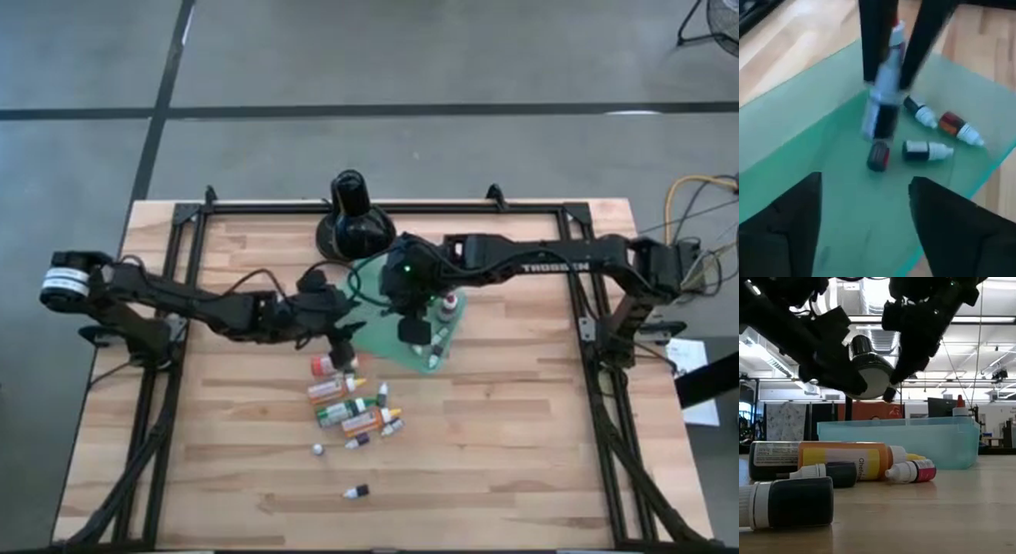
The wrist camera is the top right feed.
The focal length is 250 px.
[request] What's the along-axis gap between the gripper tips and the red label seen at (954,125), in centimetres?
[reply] 15.3 cm
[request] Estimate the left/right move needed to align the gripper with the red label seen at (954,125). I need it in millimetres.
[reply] 102 mm to the right
